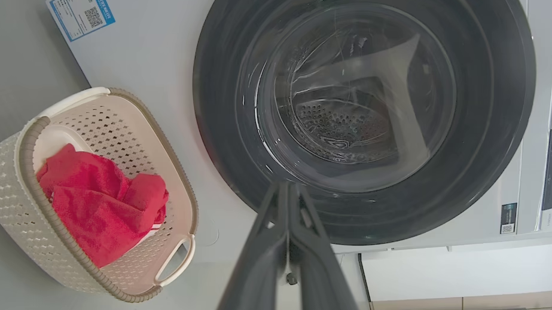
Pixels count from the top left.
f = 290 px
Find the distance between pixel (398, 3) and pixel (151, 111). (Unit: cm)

40.1

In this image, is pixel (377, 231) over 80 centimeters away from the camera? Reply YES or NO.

NO

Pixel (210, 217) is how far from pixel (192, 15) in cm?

35.7

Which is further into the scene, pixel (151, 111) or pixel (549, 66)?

pixel (151, 111)

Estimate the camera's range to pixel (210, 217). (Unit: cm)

57.8

